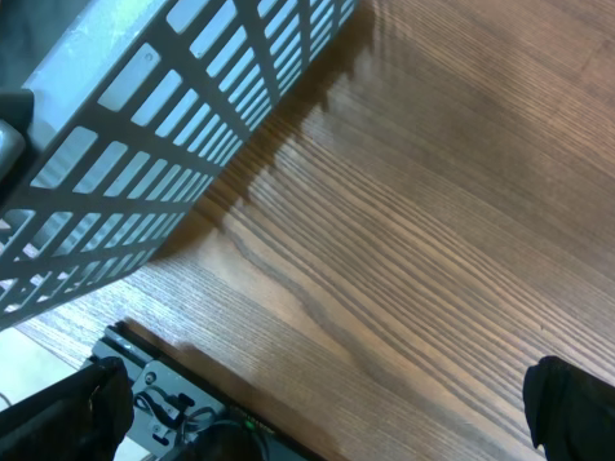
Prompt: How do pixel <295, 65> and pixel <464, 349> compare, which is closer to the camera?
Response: pixel <295, 65>

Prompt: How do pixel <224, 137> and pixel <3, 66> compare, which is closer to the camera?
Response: pixel <224, 137>

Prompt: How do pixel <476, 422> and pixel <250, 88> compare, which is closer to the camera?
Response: pixel <250, 88>

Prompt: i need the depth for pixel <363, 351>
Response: about 37.0 cm

